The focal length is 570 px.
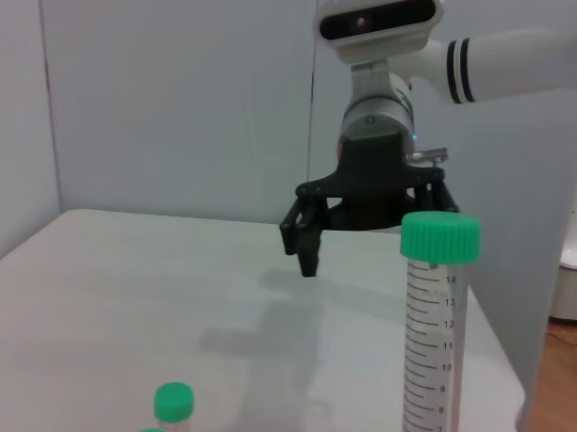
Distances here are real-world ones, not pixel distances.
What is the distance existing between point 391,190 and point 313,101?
1.625 ft

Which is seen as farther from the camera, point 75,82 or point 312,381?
point 75,82

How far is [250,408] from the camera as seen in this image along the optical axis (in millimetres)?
485

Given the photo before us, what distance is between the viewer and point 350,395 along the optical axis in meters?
0.512

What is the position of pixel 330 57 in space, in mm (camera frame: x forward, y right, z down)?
(818, 59, -224)

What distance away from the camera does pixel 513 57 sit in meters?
0.479

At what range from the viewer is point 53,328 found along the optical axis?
0.581 metres

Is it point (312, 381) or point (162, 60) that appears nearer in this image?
point (312, 381)

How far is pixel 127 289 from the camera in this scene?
0.671m

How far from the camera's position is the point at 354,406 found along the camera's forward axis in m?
0.498

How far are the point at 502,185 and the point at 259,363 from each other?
1.628 feet

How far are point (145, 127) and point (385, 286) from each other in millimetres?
426

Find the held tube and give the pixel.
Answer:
[434,351]

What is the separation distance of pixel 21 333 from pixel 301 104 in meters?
0.484

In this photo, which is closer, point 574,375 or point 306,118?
point 306,118

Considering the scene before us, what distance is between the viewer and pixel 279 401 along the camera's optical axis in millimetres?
496

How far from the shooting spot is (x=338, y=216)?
0.405 meters

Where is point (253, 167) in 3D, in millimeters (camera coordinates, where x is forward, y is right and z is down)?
(881, -54, -75)
